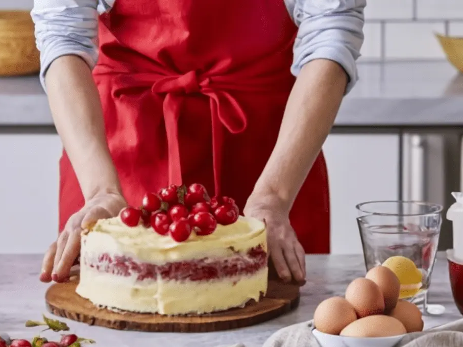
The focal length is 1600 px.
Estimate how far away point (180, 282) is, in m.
1.920
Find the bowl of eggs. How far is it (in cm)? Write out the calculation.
Location: (366, 316)
Edge pixels: (315, 337), (409, 301)
Apparent span = √((409 − 315)² + (337 − 301)²) = 101 px
Physical span ≈ 10.8 cm
Depth = focal length × physical span ÷ apparent span = 1600 × 10.8 ÷ 101 = 171.1 cm
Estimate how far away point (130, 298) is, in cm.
193.5
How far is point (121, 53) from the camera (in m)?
2.472
